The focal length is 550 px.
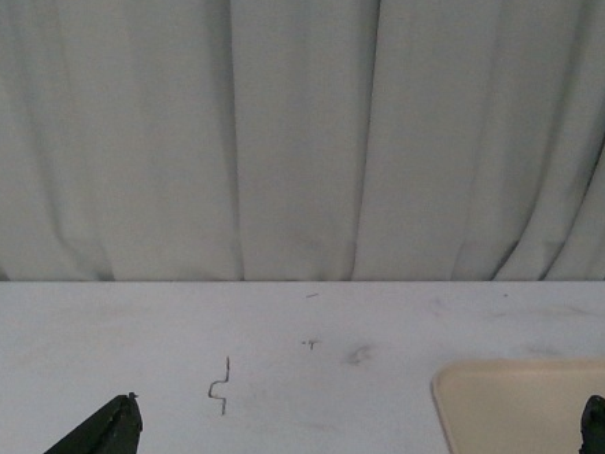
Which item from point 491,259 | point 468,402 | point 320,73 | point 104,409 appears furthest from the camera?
point 491,259

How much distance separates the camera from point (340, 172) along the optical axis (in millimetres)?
521

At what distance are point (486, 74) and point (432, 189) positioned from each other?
11.4cm

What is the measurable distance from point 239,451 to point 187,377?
98 mm

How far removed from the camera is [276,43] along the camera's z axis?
456 millimetres

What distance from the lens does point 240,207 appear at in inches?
21.31

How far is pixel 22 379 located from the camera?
467mm

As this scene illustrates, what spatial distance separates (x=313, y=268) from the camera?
0.596m

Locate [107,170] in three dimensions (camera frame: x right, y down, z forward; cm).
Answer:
(-18.0, -5.1, 51.2)

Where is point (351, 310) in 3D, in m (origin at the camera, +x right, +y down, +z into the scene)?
(0.051, 0.087, 0.562)

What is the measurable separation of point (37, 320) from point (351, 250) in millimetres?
330

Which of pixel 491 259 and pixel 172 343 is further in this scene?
pixel 491 259

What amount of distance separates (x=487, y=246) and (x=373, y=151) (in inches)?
7.07

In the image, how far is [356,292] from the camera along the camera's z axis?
596 mm

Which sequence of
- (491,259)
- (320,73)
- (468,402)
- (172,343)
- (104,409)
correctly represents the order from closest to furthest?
1. (104,409)
2. (468,402)
3. (320,73)
4. (172,343)
5. (491,259)

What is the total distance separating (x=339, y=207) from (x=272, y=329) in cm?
13.7

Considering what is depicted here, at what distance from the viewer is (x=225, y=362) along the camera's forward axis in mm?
486

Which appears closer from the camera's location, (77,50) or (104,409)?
(104,409)

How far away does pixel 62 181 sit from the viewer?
533 millimetres

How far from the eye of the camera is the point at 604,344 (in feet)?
1.689

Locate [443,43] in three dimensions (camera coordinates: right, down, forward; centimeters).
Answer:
(11.5, -14.8, 45.7)

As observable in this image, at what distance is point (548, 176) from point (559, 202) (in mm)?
37
